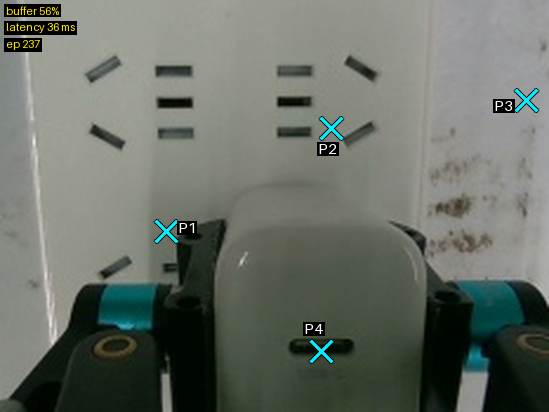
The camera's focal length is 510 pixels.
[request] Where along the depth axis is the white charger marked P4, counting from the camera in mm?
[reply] 73mm.
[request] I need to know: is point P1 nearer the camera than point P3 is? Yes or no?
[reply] Yes.
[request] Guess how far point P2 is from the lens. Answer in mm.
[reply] 113mm.
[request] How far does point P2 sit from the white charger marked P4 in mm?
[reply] 55mm.
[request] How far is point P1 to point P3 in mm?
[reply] 107mm.
